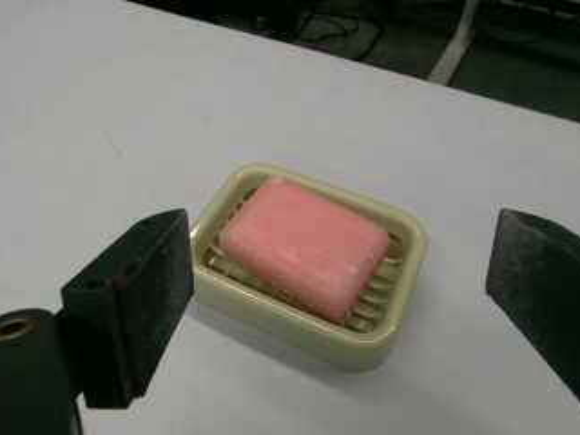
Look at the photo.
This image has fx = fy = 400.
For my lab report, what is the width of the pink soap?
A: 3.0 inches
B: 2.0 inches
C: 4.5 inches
B

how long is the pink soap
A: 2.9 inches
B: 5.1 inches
A

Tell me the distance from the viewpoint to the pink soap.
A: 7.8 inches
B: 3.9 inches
A

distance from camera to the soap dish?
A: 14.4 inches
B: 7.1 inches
B

